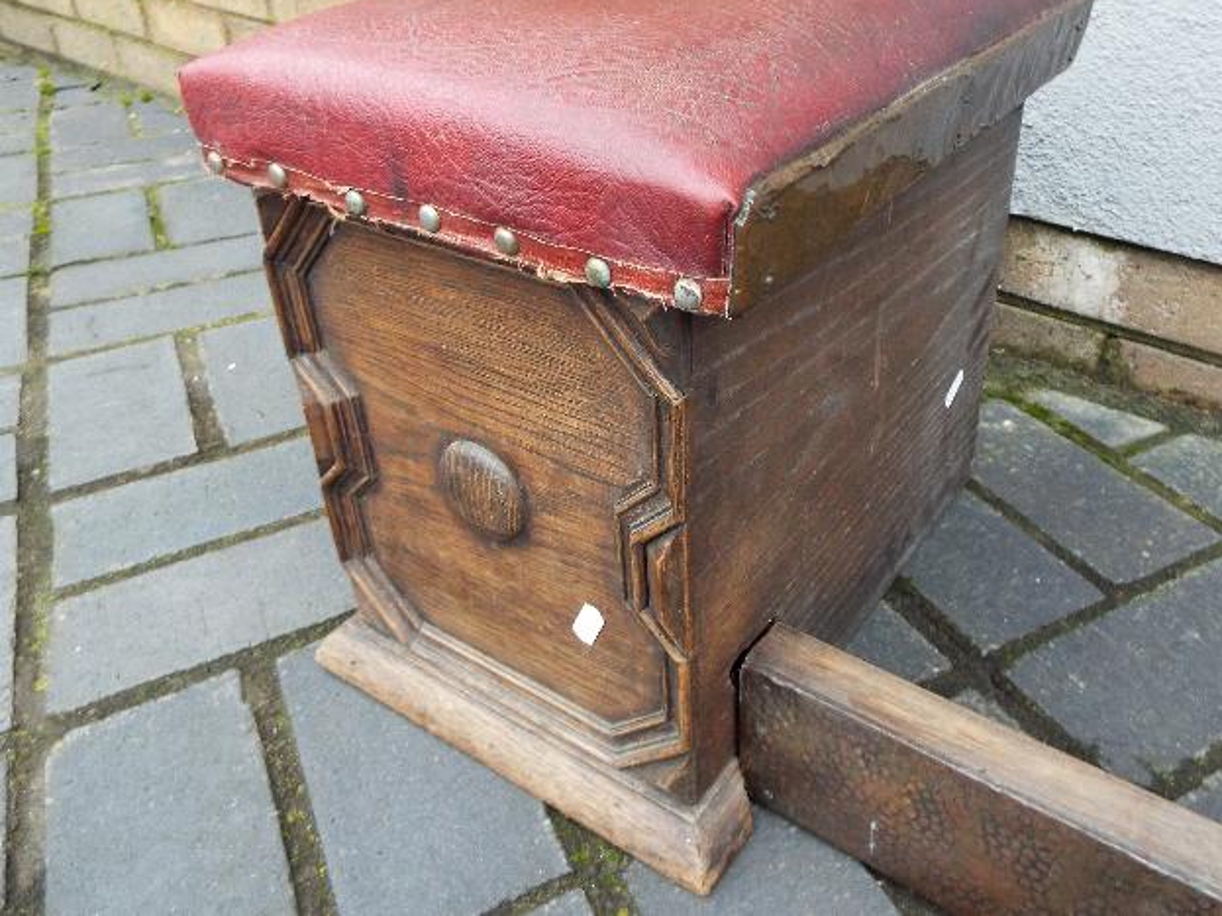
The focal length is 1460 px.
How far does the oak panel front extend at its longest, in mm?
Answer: 264 mm
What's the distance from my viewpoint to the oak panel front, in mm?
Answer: 687 mm
